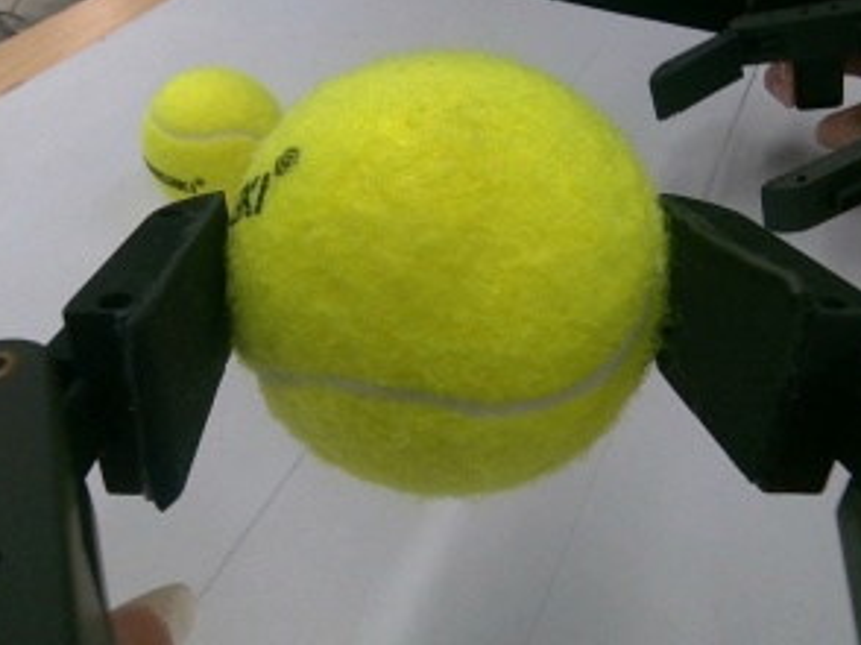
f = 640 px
Q1. What width must the gripper clear to close on the tennis ball at x=446, y=244?
A1. About 6.4 cm

Q2. please estimate depth for the tennis ball at x=446, y=244
A2. About 8.1 cm

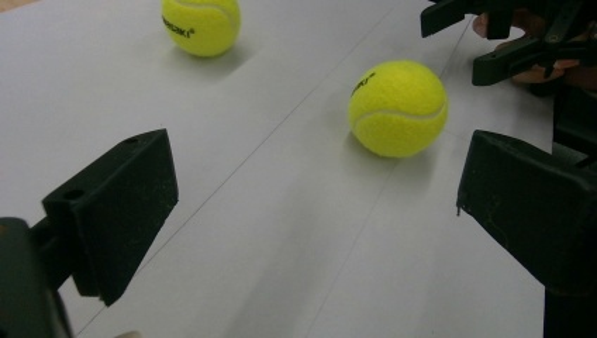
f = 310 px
Q3. please estimate depth for the tennis ball at x=399, y=99
A3. About 18.6 cm

